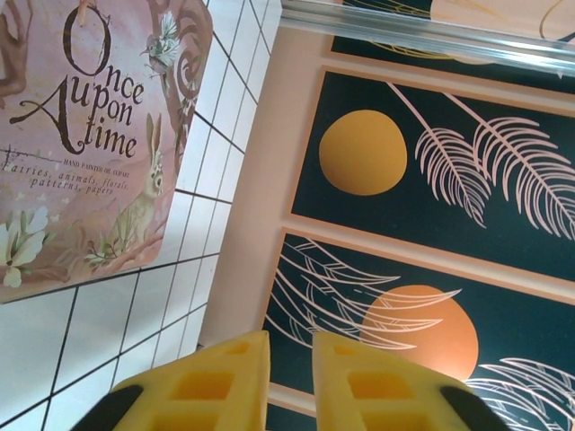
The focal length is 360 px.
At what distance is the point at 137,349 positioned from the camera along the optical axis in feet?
1.461

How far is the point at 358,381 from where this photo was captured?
0.072 meters

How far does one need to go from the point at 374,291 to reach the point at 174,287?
1.292 feet

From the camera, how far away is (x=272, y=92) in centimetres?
73.4

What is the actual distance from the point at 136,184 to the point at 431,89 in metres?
0.678

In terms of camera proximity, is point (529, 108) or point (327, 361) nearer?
point (327, 361)

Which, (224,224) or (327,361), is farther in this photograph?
(224,224)

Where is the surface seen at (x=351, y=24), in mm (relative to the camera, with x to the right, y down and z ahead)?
(134, -392, 718)

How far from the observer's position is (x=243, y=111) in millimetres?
624

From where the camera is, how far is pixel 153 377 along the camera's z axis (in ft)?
0.223

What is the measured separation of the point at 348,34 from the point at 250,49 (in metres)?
0.264

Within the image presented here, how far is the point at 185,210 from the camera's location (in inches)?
19.16

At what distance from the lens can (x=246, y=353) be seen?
7.8 centimetres

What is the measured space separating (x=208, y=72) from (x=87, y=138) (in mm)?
325

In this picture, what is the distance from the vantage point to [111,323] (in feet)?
1.227

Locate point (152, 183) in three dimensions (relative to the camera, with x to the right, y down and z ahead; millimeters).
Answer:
(-84, -21, 222)

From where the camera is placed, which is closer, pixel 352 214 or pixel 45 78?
pixel 45 78
